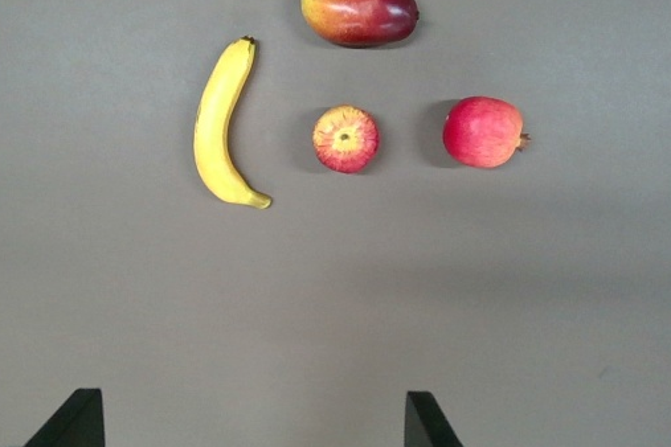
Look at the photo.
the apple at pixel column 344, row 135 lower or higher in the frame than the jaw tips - higher
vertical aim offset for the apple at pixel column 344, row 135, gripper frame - up: 12.1 cm
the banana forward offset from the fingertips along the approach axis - 42.4 cm
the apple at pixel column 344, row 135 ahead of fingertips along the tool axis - 37.7 cm
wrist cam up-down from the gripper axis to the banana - up: 7.7 cm
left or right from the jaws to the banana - left
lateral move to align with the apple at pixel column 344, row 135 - right: 7.0 cm
